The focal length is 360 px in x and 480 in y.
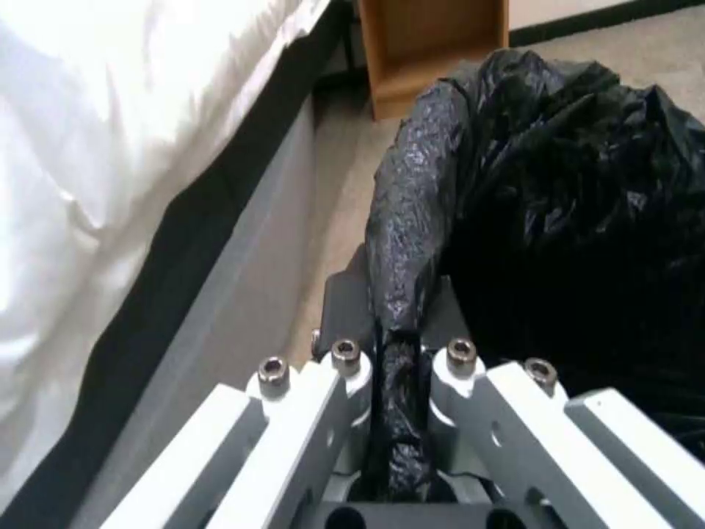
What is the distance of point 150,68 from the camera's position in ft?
1.08

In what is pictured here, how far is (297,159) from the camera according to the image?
2.475 ft

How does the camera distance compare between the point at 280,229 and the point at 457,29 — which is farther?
the point at 457,29

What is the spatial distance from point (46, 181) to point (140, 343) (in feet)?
0.54

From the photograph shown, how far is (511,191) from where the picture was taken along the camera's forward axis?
0.17 m

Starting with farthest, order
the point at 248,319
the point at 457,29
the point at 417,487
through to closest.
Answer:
the point at 457,29 → the point at 248,319 → the point at 417,487

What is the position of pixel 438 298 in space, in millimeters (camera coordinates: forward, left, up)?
(111, -26, -8)

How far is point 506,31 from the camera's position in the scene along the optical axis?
94.5 centimetres

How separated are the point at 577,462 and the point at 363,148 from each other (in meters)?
1.02

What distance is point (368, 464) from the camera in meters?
0.10

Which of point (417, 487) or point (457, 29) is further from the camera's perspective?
point (457, 29)

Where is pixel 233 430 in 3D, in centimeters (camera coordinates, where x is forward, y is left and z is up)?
(7.6, 2.6, -2.7)

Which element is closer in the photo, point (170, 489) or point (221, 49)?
point (170, 489)

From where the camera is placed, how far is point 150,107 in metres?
0.33

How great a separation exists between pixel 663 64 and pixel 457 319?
121.2 centimetres

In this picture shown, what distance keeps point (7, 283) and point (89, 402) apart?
0.13 meters

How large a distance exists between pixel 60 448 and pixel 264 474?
32.4 cm

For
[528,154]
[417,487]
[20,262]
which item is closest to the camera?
[417,487]

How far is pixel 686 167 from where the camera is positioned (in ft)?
0.55

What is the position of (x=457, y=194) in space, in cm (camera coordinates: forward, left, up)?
(14.0, -4.1, 2.1)

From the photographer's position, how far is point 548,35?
1.20 m

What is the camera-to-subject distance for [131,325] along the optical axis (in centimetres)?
35.5

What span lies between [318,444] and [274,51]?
0.57 metres
